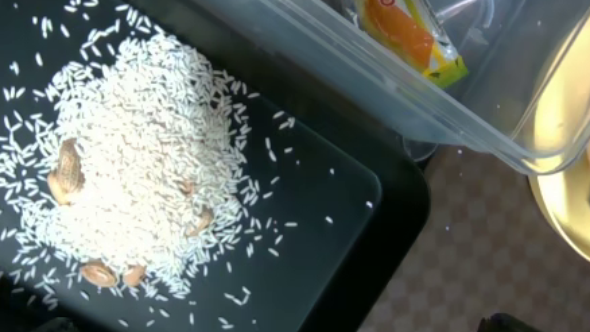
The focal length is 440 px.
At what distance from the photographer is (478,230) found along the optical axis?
0.287m

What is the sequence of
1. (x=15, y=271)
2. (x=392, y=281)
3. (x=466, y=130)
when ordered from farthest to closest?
1. (x=392, y=281)
2. (x=15, y=271)
3. (x=466, y=130)

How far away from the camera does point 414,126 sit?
0.726 feet

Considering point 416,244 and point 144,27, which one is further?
point 416,244

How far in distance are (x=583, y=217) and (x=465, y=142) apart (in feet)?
0.528

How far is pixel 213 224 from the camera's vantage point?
9.74 inches

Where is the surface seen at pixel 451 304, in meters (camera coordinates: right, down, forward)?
(0.102, 0.091, 0.286)

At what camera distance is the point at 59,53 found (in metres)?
0.225

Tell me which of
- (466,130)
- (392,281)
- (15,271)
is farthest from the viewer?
(392,281)

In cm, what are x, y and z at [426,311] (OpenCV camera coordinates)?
(8.5, 9.4, 28.3)

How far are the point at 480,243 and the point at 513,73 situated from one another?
4.44 inches

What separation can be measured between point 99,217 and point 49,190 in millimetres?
29

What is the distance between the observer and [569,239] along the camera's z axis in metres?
0.286

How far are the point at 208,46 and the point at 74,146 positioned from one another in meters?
0.089

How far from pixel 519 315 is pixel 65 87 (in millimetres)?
317

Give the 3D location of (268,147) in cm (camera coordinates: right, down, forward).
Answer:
(-1.6, -1.0, 25.2)

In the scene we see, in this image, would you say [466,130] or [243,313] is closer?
[466,130]

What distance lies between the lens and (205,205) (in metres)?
0.246

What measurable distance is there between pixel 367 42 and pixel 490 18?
0.523ft

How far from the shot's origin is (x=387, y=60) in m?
0.157

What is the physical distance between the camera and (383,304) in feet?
0.902

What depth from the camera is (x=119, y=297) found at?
0.783ft

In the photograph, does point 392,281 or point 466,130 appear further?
point 392,281
